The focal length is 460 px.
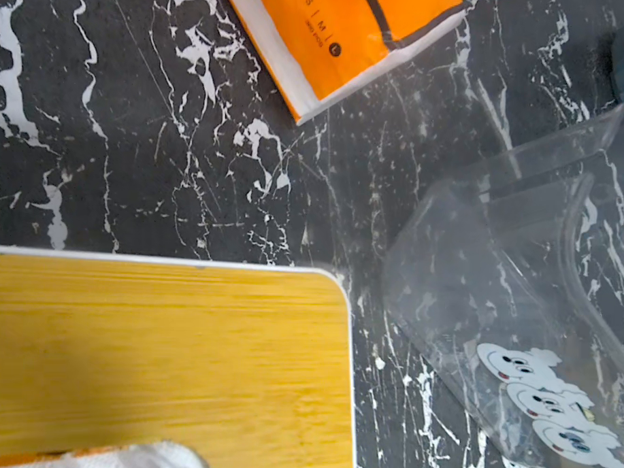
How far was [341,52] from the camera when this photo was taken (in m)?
0.231

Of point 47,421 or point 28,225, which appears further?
point 28,225

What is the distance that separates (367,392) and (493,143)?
20.9 cm

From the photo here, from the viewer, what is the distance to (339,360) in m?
0.149

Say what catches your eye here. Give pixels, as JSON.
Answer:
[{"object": "clear container", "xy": [583, 339]}]

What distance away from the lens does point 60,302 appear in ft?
0.328

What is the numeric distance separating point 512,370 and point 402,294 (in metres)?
0.068

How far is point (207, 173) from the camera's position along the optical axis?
237 millimetres

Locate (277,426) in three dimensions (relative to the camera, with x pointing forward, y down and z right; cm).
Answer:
(13.1, 5.2, -1.1)

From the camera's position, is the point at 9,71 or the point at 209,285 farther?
the point at 9,71

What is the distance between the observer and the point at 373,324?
0.289m

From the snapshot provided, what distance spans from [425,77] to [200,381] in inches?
11.53

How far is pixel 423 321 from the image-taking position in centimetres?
30.1

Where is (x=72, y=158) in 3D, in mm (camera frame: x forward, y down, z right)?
(195, -33, -112)

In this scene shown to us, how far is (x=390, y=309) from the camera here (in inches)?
11.75

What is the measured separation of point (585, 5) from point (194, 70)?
0.418 metres

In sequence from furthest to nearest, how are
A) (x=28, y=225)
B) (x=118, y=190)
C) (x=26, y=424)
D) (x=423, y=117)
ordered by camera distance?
(x=423, y=117), (x=118, y=190), (x=28, y=225), (x=26, y=424)

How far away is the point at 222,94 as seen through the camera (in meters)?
0.250
